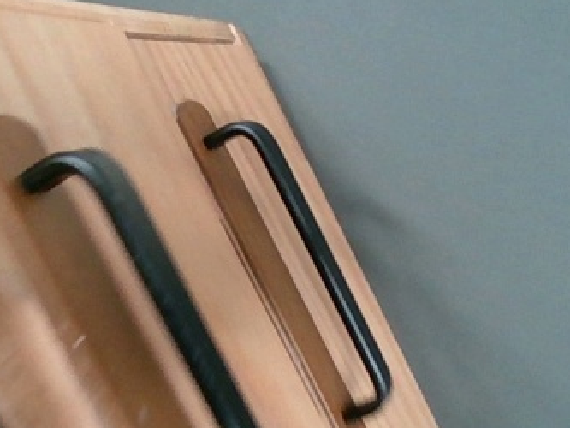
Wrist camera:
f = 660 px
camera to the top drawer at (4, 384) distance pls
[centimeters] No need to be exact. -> 16
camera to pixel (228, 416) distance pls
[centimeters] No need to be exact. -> 19
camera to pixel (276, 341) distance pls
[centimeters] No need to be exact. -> 30
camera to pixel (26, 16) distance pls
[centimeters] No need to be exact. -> 24
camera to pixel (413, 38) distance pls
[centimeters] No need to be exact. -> 42
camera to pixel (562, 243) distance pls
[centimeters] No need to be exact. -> 41
